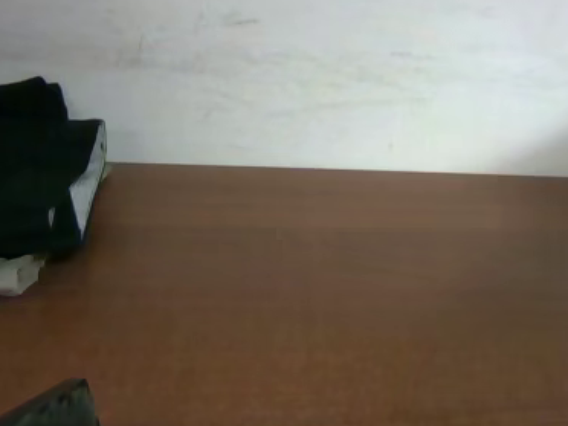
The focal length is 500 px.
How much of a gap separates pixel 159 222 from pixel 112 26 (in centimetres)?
22.4

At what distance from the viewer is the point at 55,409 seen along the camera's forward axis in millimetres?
86

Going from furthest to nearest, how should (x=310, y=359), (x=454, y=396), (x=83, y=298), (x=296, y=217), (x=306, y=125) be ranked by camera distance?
(x=306, y=125) → (x=296, y=217) → (x=83, y=298) → (x=310, y=359) → (x=454, y=396)

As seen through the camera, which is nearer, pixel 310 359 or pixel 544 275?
pixel 310 359

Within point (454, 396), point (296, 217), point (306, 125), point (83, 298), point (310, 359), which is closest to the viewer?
point (454, 396)

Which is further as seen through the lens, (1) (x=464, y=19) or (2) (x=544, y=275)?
(1) (x=464, y=19)

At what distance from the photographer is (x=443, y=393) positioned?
0.313 m

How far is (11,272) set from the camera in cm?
38.8

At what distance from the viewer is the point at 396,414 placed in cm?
29.7

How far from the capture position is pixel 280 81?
0.583m

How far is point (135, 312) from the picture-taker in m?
0.382

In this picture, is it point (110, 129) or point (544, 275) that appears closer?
point (544, 275)

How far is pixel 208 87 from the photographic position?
58.8 cm

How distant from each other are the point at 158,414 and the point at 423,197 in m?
0.382

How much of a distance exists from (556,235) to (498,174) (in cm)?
15.5

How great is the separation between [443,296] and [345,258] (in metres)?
0.096

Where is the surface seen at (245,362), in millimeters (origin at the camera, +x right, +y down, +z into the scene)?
(-25, 101, 337)

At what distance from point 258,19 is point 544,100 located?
1.175 feet

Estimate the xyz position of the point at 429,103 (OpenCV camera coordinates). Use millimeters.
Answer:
(178, -134, 591)

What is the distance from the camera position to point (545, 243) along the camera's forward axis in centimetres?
47.9

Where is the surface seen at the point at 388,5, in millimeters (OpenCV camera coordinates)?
(116, -229, 541)

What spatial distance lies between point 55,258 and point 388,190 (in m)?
0.351

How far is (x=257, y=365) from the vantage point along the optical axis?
335 mm
